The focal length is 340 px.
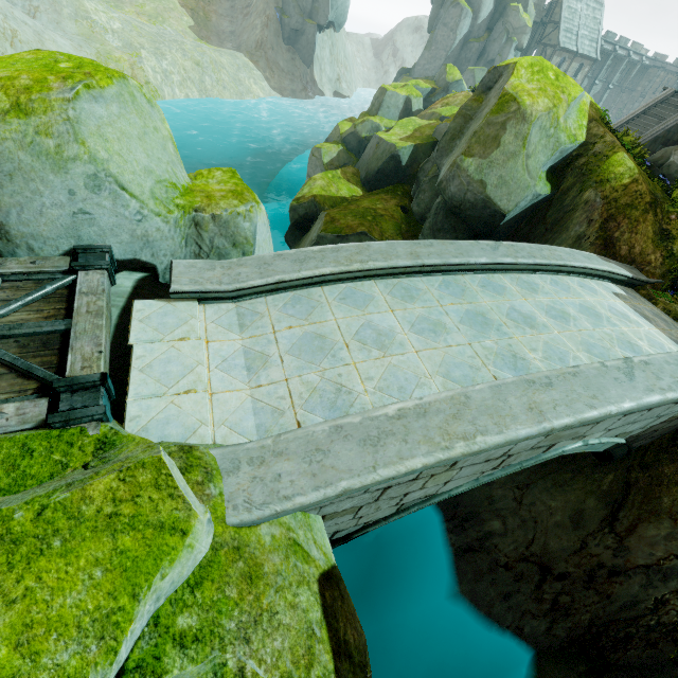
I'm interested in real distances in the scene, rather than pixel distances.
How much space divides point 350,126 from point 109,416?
2666cm

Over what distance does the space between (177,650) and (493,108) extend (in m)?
12.4

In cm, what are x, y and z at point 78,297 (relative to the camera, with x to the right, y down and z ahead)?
(-331, -53, 431)

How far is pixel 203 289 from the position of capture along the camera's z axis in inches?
189

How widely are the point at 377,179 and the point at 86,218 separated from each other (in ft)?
57.7

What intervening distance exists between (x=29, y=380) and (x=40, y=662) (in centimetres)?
277

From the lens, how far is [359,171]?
21.0m

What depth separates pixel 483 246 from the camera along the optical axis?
6.57 meters

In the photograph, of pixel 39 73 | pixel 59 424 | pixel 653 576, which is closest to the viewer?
pixel 59 424

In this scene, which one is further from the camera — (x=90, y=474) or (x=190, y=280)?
(x=190, y=280)

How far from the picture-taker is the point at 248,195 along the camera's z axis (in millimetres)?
6254

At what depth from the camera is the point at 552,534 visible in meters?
9.16

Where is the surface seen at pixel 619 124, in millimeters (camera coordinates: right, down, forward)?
(21491, -16453, 26000)

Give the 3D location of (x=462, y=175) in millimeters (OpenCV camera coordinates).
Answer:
(3518, -4666, 9664)

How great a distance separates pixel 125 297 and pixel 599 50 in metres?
75.5

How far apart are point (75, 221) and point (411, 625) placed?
12657 millimetres

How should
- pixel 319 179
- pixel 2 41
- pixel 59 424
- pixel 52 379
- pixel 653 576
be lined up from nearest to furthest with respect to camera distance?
pixel 59 424, pixel 52 379, pixel 653 576, pixel 319 179, pixel 2 41

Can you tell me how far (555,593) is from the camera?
29.2 feet

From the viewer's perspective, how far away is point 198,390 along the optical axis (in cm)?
393

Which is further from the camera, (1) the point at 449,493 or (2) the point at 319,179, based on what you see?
(2) the point at 319,179

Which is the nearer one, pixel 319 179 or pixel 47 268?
pixel 47 268

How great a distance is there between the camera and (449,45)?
43250mm

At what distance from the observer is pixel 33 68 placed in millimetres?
4570
